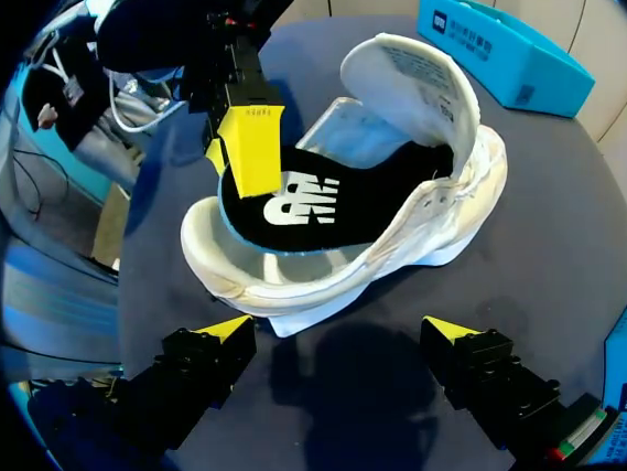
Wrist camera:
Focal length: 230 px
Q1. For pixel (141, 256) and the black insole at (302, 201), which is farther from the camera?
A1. pixel (141, 256)

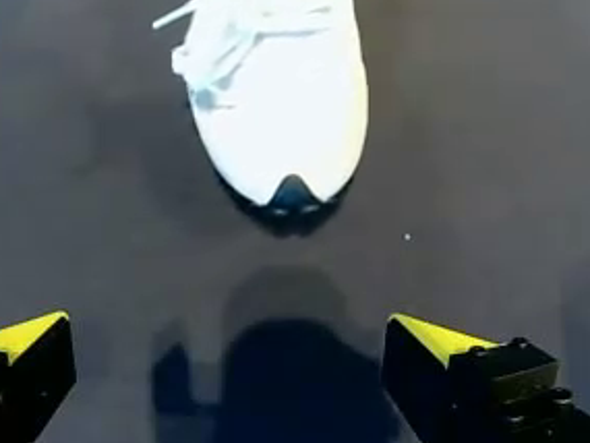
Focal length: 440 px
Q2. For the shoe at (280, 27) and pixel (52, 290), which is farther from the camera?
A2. pixel (52, 290)

